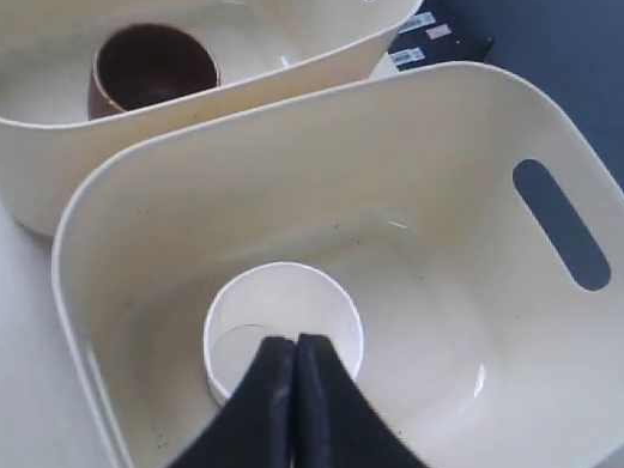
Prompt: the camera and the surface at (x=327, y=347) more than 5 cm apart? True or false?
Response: true

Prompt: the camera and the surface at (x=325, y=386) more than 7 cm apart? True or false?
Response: true

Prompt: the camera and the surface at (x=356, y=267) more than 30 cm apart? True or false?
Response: true

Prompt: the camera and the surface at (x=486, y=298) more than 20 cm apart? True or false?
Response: true

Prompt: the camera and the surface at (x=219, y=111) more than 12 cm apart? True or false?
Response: true

